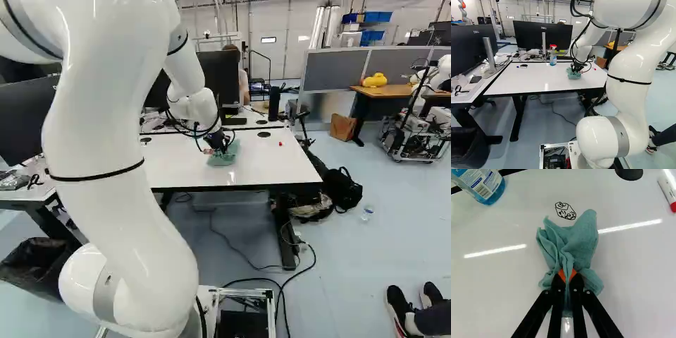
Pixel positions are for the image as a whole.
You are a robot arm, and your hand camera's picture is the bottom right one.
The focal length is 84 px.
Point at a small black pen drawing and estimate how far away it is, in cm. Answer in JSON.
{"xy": [565, 211], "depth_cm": 24.7}
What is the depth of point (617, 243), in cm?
22.1
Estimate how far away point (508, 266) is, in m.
0.232
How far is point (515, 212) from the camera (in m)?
0.258
